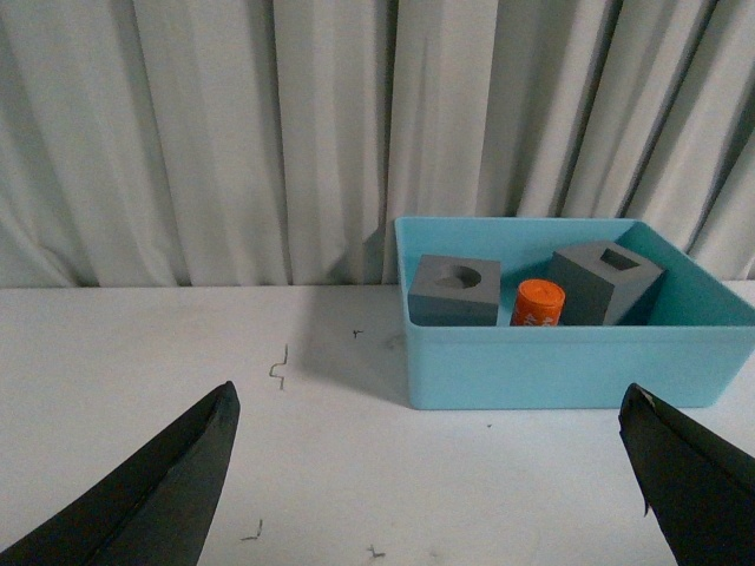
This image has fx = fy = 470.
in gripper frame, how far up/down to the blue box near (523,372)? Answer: Down 7.9 inches.
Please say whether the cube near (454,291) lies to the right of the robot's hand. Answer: Yes.
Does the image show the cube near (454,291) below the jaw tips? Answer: No.
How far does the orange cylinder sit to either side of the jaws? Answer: Right 5.8 inches.
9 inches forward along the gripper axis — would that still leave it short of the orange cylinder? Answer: Yes.
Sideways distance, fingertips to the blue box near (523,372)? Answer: Right 4.7 inches.
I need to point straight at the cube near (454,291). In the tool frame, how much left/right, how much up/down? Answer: Right 2.6 inches, down 6.3 inches.
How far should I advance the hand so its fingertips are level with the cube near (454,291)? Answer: 12.5 inches.
